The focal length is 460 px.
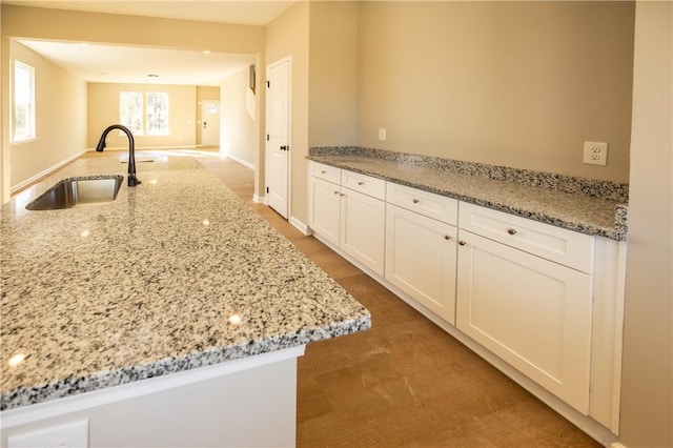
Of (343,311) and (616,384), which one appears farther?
(616,384)

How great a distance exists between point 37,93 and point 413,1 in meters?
7.85

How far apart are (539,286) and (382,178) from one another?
1454 millimetres

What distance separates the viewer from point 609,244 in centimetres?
161

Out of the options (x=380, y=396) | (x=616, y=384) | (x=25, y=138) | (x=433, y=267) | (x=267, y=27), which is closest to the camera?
(x=616, y=384)

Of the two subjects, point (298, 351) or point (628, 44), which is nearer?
point (298, 351)

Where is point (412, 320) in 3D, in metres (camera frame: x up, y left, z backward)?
(-0.59, -0.46, -2.82)

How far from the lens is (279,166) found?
18.6ft

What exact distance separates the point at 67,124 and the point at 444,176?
37.6 ft

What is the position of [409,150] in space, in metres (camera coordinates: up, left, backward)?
(0.61, -0.61, -3.88)

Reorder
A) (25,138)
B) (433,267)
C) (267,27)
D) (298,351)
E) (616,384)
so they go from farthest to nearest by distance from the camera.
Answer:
(25,138) > (267,27) > (433,267) > (616,384) > (298,351)

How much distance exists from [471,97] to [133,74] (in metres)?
11.7

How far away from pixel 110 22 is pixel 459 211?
5001mm

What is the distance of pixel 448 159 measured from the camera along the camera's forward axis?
3.39m

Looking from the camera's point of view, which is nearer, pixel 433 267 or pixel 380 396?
pixel 380 396

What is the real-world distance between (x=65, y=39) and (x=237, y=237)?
5280 mm

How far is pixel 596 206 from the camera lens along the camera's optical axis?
2.02 metres

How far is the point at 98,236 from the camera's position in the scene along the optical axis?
4.23 feet

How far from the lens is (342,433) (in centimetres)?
182

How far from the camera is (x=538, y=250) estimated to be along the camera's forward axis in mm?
1890

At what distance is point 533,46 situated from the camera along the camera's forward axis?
2.60 metres

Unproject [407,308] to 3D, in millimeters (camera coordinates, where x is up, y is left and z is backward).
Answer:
(-545, -457, -2990)

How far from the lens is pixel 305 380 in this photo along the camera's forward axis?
2.19 meters
